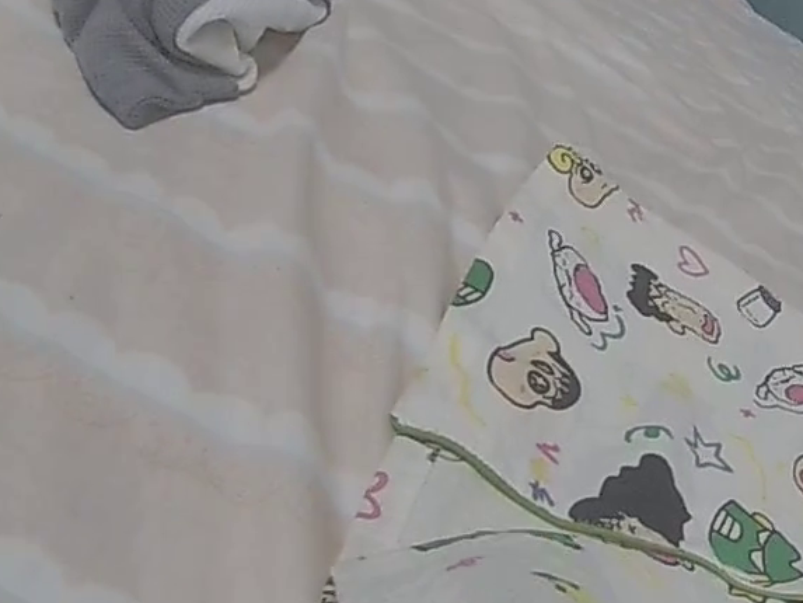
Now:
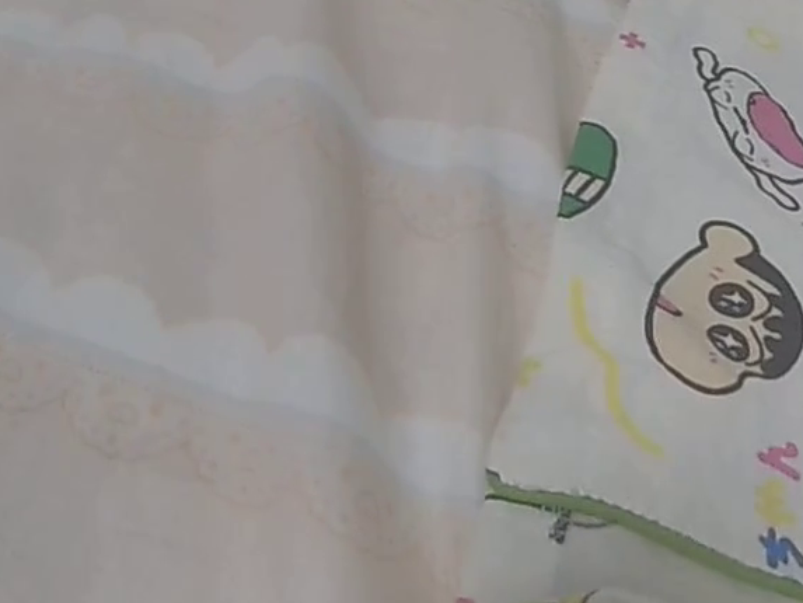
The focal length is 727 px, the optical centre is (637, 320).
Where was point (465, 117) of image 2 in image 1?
[386, 297]
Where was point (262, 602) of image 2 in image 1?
[248, 557]
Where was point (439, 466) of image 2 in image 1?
[356, 499]
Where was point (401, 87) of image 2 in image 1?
[347, 271]
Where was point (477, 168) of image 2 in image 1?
[391, 332]
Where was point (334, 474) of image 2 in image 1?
[297, 492]
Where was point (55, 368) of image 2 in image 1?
[120, 403]
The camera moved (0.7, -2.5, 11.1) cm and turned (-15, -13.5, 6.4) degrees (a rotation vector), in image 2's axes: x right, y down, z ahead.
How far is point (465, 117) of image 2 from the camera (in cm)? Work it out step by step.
In image 1: (386, 297)
Lens distortion: small
With the camera's turn undone = (386, 297) rotated by (15, 13.5, -6.4) degrees = (549, 125)
Parallax in x = 549 - 465 = 84 px
Pixels from centre = 549 - 637 = -88 px
Depth = (focal length × move right - pixels from centre × move ahead) / parallax = (727 × 0.7 - (-88) × 11.1) / 84 = (508.9 - (-976.8)) / 84 = 1485.7 / 84 = 17.7 cm
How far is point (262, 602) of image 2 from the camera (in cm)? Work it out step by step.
In image 1: (248, 557)
Lens distortion: too large to triangulate
Depth by eye ≈ 11.4 cm
